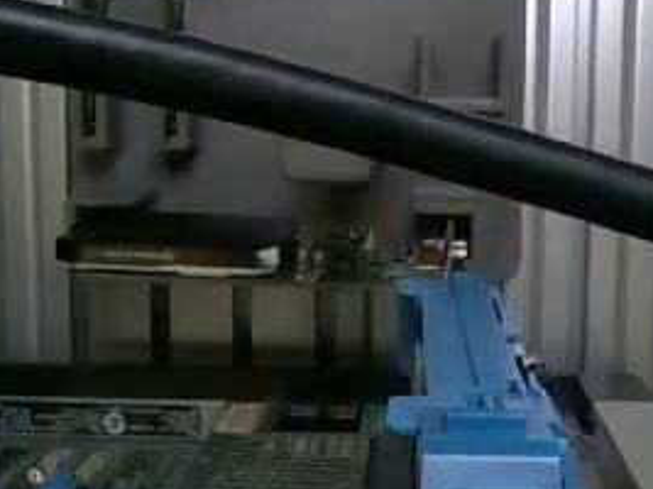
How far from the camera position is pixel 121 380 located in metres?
0.461

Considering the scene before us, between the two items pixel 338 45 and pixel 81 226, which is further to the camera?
pixel 338 45

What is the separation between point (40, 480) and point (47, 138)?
17.5 centimetres

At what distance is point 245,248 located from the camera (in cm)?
37.9

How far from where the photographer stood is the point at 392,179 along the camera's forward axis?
1.444 feet

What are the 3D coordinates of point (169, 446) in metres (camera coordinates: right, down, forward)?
(-0.065, 0.084, 0.412)

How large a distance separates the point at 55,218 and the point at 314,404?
5.95 inches

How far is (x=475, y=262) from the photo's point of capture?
1.469 feet

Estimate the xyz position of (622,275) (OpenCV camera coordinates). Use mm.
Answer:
(140, 15, 445)

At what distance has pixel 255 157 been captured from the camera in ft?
1.462

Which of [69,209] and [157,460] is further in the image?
[69,209]

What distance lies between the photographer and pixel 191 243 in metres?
0.383

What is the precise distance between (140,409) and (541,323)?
19.2cm

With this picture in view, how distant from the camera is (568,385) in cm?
43.5

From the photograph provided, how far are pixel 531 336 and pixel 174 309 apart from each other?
0.558ft

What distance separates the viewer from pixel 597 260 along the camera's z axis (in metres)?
0.445

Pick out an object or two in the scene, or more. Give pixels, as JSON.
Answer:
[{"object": "black cable", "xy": [358, 116]}]

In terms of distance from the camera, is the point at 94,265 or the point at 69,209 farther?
the point at 69,209
